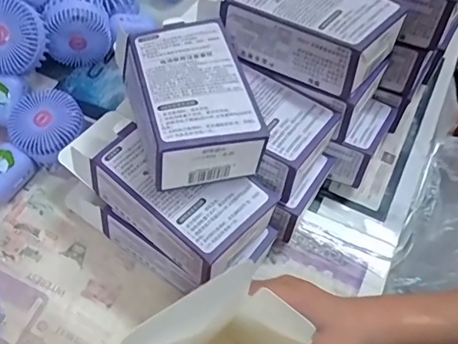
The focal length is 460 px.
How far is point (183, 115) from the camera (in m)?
0.331
